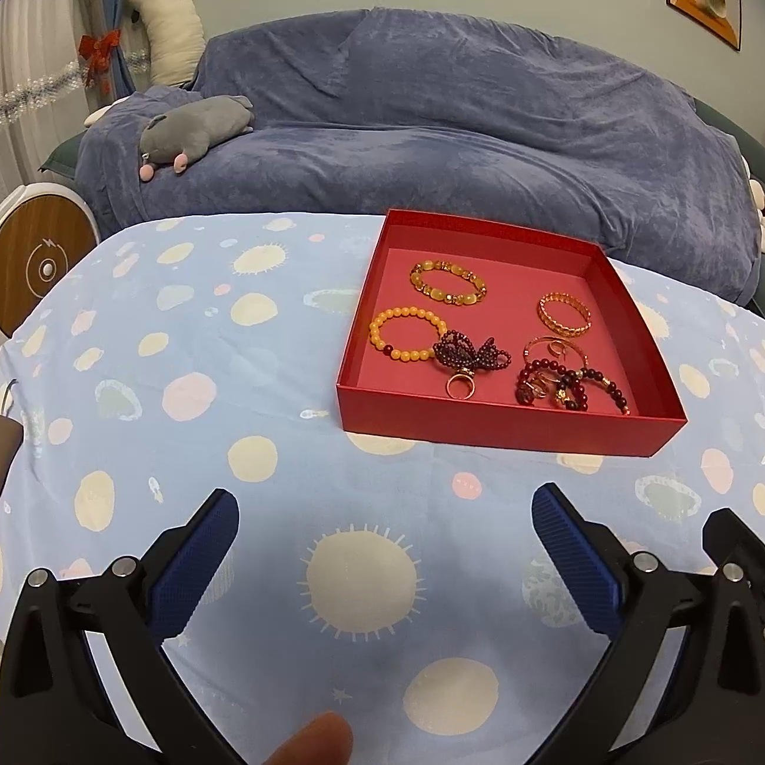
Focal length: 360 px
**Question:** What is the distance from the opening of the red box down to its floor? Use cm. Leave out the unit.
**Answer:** 4.7

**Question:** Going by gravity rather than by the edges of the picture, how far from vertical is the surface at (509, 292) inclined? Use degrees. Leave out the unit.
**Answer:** 89

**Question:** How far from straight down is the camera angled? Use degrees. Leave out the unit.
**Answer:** 39

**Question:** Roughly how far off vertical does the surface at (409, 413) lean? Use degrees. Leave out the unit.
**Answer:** 0

